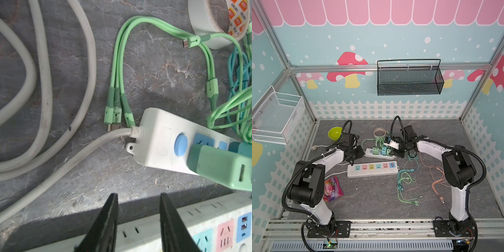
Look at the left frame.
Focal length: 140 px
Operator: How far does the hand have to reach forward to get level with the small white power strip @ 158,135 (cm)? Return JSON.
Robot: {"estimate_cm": 3.9}
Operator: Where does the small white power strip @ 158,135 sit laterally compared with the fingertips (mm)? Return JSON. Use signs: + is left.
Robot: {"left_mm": -18}
